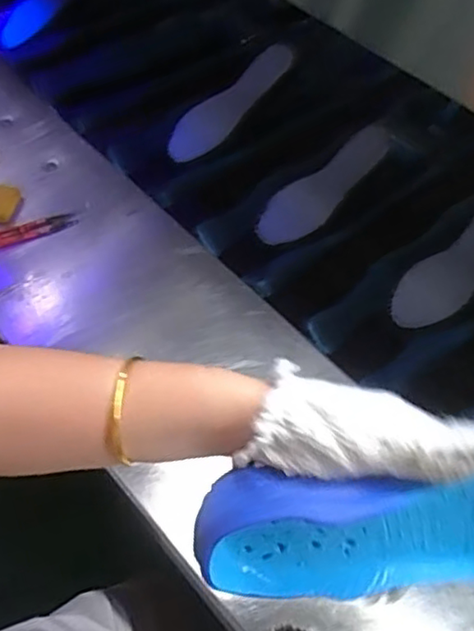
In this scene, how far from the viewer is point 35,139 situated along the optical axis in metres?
0.82

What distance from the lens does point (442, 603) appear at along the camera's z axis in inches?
20.64

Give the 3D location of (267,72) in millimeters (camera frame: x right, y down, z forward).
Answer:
(43, -348, 897)

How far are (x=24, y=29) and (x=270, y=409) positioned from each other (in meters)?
0.98

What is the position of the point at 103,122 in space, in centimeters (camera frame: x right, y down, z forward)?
(-21.5, -31.3, 101.6)

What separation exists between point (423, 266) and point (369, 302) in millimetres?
77

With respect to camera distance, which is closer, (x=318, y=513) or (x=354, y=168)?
(x=318, y=513)

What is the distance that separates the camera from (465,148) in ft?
3.16

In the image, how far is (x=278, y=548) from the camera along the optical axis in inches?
13.92

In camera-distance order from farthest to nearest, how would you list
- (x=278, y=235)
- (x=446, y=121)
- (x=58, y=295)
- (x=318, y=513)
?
(x=446, y=121), (x=278, y=235), (x=58, y=295), (x=318, y=513)

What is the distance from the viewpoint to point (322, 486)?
31.9 cm

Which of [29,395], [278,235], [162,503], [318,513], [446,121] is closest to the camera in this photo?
[318,513]

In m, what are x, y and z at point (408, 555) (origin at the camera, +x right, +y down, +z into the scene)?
(0.092, 0.128, 0.344)

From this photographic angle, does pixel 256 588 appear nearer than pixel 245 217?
Yes

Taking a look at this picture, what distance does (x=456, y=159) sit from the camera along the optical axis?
97.1cm

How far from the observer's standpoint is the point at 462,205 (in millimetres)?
833

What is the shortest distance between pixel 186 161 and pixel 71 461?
2.000 ft

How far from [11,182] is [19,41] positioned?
1.323ft

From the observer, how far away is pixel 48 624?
24.91 inches

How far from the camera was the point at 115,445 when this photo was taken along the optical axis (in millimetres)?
351

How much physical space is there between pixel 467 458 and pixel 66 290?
1.688 ft

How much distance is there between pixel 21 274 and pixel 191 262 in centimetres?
19.0

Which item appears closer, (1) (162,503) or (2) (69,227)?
(1) (162,503)
